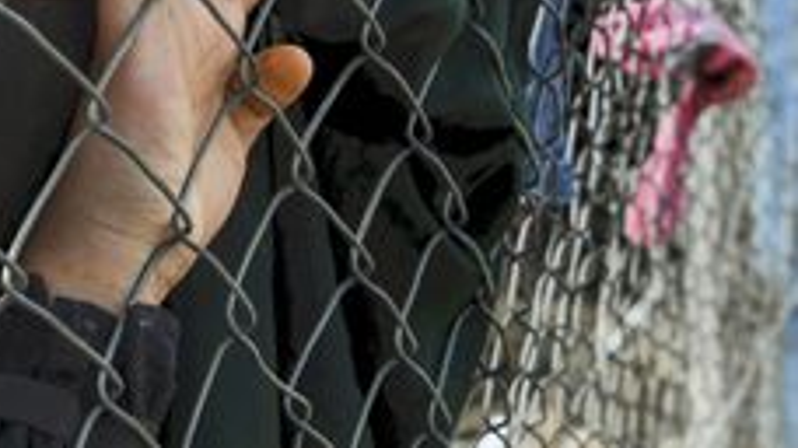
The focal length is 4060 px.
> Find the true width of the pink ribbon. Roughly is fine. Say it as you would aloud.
Ten centimetres
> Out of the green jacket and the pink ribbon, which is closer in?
The green jacket
